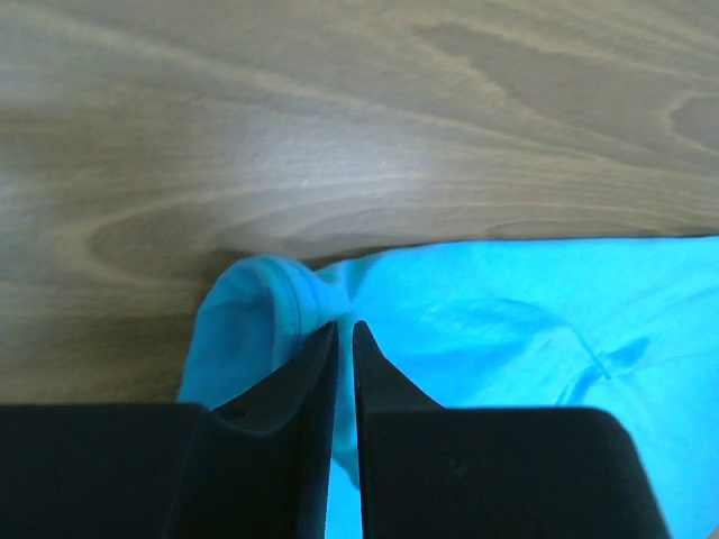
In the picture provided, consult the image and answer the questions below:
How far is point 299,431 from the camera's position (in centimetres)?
7.9

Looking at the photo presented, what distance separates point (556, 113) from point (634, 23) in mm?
71

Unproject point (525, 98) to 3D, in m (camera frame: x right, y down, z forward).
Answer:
(0.071, -0.077, 0.190)

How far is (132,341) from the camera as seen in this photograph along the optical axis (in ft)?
0.42

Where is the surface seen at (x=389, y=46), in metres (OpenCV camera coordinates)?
(0.009, -0.079, 0.152)

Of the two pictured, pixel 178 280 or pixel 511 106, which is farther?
pixel 511 106

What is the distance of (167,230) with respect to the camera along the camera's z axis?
128mm

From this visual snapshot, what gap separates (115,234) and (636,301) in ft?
0.91

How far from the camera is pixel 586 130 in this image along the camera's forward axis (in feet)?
0.71

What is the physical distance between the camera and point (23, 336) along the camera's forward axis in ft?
0.38

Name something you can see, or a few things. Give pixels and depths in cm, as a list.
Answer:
- turquoise cloth (473,327): 20.0 cm

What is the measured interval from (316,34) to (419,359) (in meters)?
0.13

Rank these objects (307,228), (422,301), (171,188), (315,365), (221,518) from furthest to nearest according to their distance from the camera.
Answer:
(422,301), (307,228), (171,188), (315,365), (221,518)

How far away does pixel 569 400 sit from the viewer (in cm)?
25.2

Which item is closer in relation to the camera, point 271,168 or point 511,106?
point 271,168

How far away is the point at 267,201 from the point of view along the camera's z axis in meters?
0.14

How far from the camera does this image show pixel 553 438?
32 millimetres

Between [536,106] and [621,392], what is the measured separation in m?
0.20
